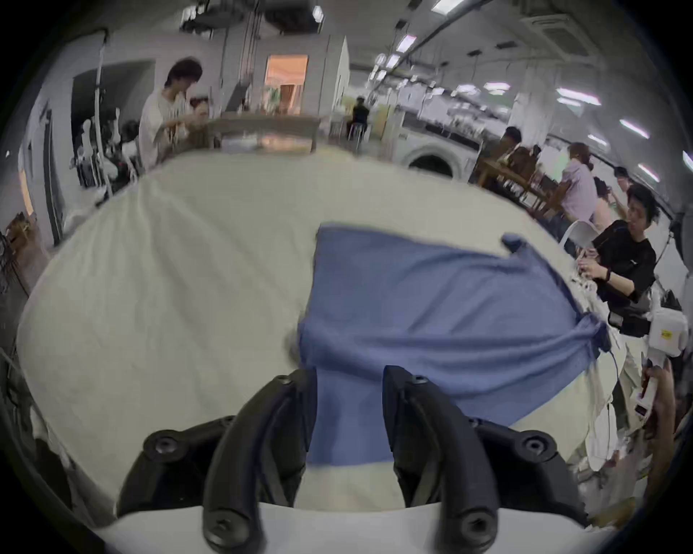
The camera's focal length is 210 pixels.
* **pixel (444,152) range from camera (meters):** 1.07
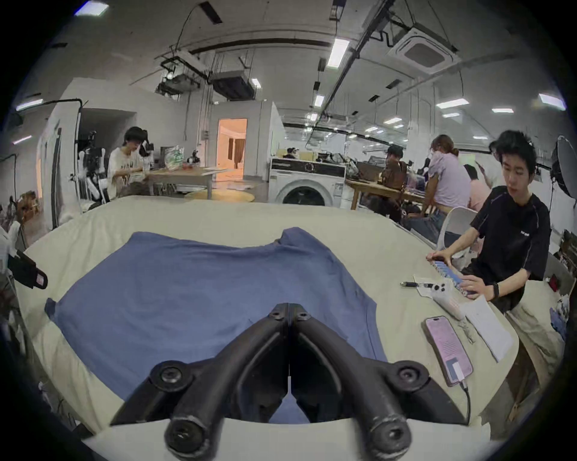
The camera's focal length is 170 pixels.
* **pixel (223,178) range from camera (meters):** 5.93
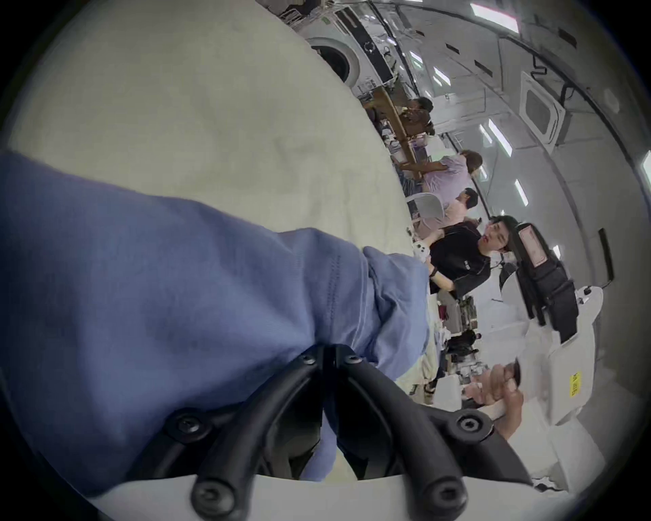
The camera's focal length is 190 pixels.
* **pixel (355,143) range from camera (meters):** 0.34
